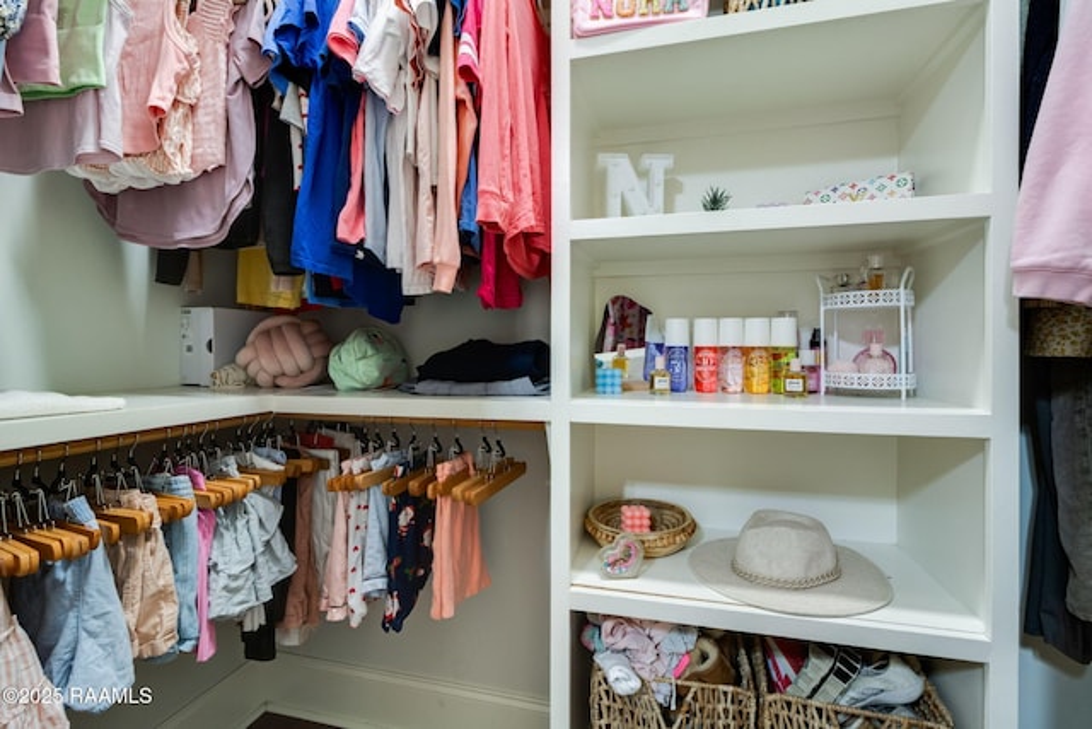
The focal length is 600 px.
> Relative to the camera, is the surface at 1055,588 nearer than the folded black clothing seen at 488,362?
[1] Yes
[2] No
[1] Yes
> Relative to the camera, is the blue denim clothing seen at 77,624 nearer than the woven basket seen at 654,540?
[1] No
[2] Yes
[2] Yes
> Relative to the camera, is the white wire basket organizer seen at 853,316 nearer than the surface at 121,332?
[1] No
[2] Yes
[2] Yes
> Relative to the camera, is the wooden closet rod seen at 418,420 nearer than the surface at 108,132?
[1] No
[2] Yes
[1] No
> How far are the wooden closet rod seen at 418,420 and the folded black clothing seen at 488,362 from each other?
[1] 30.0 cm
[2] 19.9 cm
[2] 19.9 cm
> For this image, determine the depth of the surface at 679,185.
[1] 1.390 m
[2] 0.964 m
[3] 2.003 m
[1] 1.390 m
